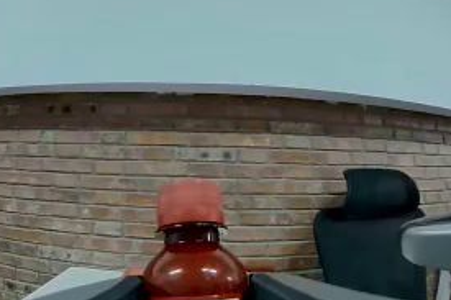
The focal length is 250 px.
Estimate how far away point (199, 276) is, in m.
0.083
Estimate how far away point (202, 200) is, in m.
0.097
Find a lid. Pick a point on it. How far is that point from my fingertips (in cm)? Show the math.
Where the fingertips would meet: pixel (208, 271), depth ≈ 11.0 cm
Lid: pixel (184, 200), depth ≈ 9.7 cm
Ahead = object depth - fingertip depth = 9.7 - 11.0 = -1.3 cm
Right of the fingertips ≈ -1.1 cm
Down from the fingertips ≈ -3.6 cm
Total distance = √(ahead² + right² + down²) = √((-1.3)² + (-1.1)² + (-3.6)²) = 4.0 cm
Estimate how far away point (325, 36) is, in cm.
78.8
